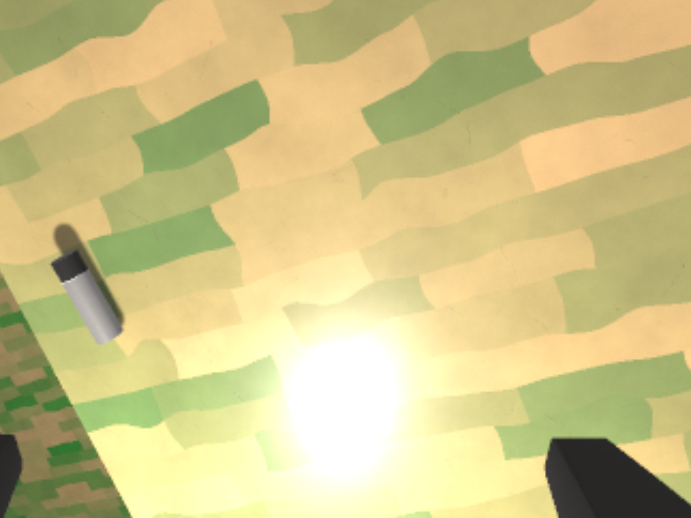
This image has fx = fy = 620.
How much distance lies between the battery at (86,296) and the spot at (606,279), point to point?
35.3 centimeters
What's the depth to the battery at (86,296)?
44.7 centimeters
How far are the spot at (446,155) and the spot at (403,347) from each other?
14.0 centimeters
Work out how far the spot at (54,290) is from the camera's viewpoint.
47.2 centimeters
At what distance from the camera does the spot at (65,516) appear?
172.6 centimeters
